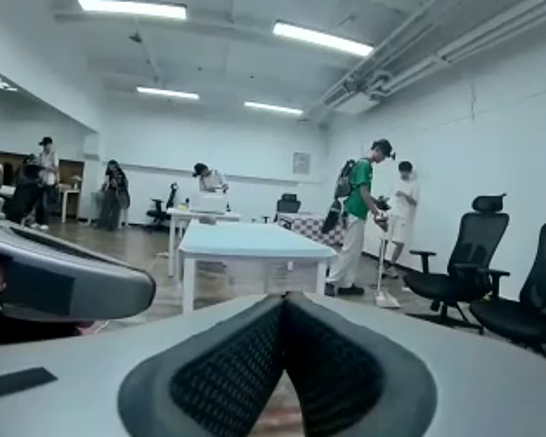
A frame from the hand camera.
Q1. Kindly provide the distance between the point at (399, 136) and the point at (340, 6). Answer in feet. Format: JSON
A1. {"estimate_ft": 7}

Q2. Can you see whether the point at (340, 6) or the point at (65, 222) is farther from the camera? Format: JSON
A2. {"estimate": "point at (65, 222)"}

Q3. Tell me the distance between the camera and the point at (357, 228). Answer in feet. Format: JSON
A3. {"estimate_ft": 9}

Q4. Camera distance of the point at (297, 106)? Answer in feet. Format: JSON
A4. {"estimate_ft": 17}

